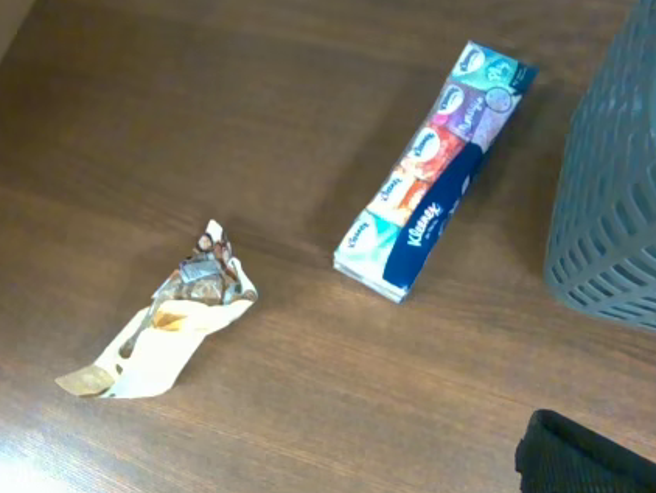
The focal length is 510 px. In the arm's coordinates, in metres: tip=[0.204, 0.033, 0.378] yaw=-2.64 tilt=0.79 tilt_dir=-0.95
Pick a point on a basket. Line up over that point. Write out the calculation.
Basket: pixel (655, 254)
Spot straight below the gripper: (316, 438)
Error right in the image: about 0.199 m
Error up in the image: about 0.099 m
Image right, in the arm's axes = (cos(yaw), sin(yaw)) = (cos(-2.64), sin(-2.64)) = (-0.877, -0.481)
Image up, in the arm's axes = (-sin(yaw), cos(yaw)) = (0.481, -0.877)
Move = error right * image right + error up * image up = 0.199 * (-0.877, -0.481) + 0.099 * (0.481, -0.877) = (-0.127, -0.183) m
Target = tip + move = (0.204, 0.033) + (-0.127, -0.183) = (0.077, -0.150) m
Length of the move = sqrt((-0.127)^2 + (-0.183)^2) = 0.223 m
Already lined up (within 0.02 m)? 0.223 >= 0.02, so no
